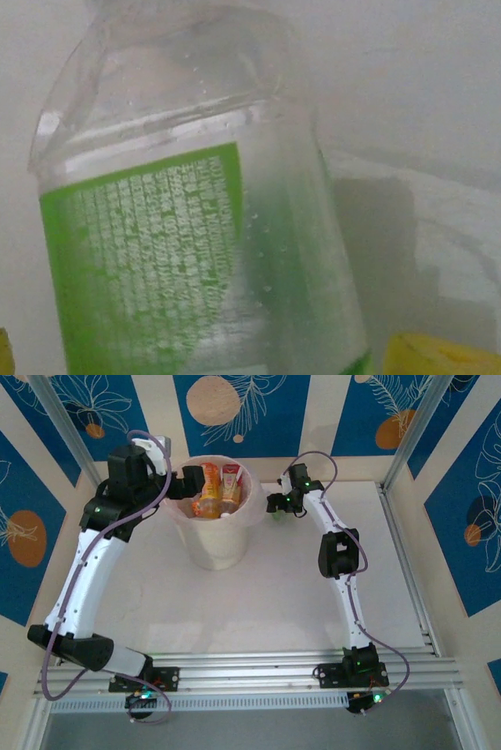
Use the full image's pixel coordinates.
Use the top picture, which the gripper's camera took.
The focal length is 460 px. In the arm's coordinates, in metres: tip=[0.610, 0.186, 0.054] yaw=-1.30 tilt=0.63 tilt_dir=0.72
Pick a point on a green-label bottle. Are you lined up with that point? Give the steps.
Green-label bottle: pixel (170, 257)
Where the gripper would land if lowered straight down: (197, 350)
Gap right in the image ~ 0.005 m (measured in the arm's xy plane; from this camera angle, the point appears left of the landing spot)
Gap up in the image ~ 0.021 m
Image right, in the arm's axes = (cos(yaw), sin(yaw)) = (cos(-1.30), sin(-1.30)) = (0.267, -0.964)
Image up, in the arm's axes = (-sin(yaw), cos(yaw)) = (0.964, 0.267)
Move = gap right * image right + gap up * image up = 0.005 * (0.267, -0.964) + 0.021 * (0.964, 0.267) = (0.022, 0.001) m
Target = tip + move = (0.610, 0.186) + (0.022, 0.001) = (0.632, 0.187) m
Length of the move = sqrt(0.022**2 + 0.001**2) = 0.022 m
Lined up (within 0.02 m)? 0.022 >= 0.02, so no
